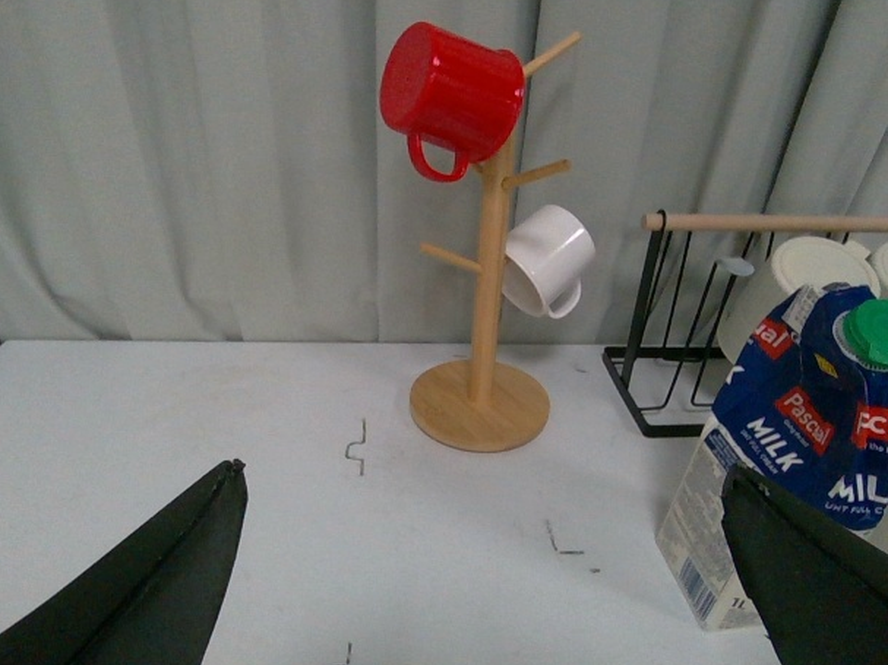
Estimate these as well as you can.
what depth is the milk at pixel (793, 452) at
30.2 centimeters from the camera.
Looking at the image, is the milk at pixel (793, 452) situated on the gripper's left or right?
It's right for the milk at pixel (793, 452).
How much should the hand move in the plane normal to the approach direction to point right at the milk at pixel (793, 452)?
It's 18.7 centimeters to the right and 13.1 centimeters down.
